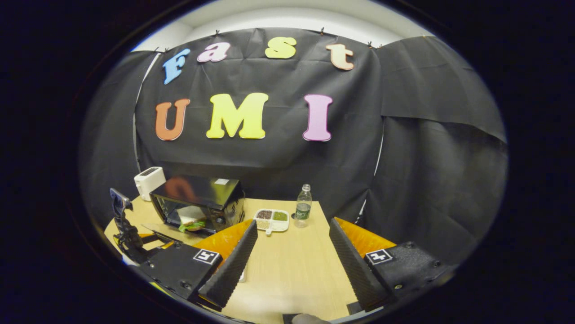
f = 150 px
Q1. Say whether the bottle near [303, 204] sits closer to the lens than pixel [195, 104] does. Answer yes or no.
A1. Yes

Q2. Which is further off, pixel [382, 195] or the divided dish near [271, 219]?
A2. pixel [382, 195]

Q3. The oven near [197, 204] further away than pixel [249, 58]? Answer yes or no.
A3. No

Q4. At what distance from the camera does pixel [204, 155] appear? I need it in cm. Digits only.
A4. 75.5

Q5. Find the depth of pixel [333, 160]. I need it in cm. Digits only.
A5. 80.0

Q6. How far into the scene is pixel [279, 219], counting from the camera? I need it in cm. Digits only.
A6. 59.3

